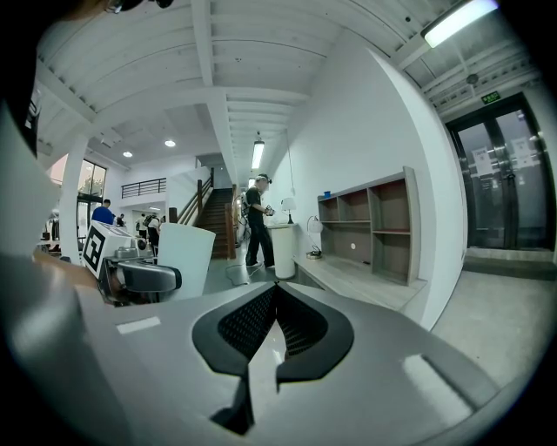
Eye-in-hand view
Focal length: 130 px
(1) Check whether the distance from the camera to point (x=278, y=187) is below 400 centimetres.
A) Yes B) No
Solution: A)
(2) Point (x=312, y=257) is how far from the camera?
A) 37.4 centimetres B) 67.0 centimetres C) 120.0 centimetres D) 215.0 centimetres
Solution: C)
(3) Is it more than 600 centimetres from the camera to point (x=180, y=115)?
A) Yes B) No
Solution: B)
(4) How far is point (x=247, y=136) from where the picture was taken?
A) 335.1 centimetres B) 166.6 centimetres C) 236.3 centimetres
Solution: C)
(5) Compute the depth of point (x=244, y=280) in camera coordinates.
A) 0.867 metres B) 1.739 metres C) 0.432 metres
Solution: B)
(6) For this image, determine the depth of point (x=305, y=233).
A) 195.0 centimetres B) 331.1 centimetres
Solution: A)
